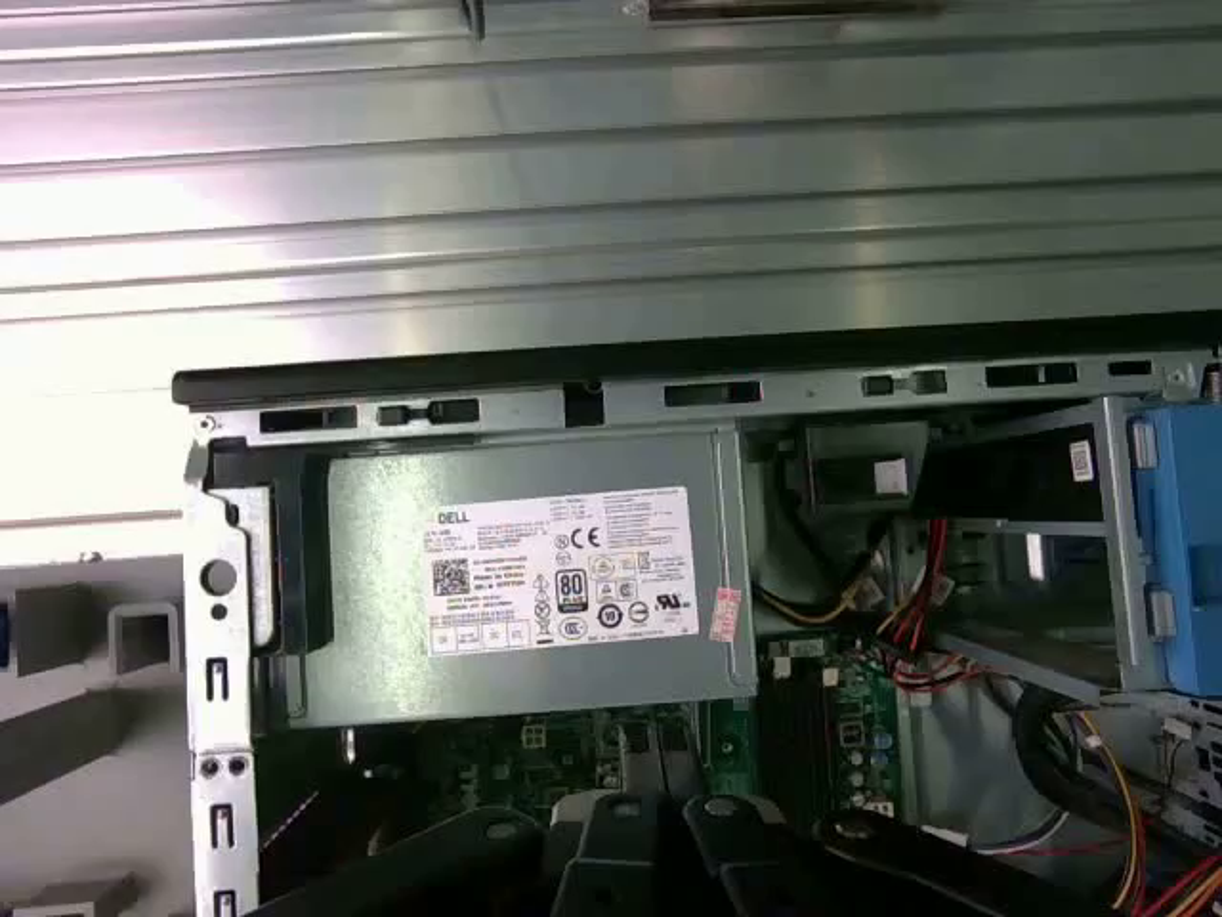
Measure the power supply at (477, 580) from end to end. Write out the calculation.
True size ≈ 11.9 cm
Endpoints: (331, 591), (746, 560)
Size in the image = √((746 - 331)² + (591 - 560)²) = 416 px
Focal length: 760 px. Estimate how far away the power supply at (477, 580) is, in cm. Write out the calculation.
Distance from the camera = focal length × true size / size in the image = 760 × 11.9 / 416 = 21.7 cm
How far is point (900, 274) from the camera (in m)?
0.387
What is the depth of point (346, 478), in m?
0.215
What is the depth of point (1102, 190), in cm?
39.2
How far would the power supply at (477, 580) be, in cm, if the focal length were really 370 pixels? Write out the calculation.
Distance from the camera = focal length × true size / size in the image = 370 × 11.9 / 416 = 10.6 cm
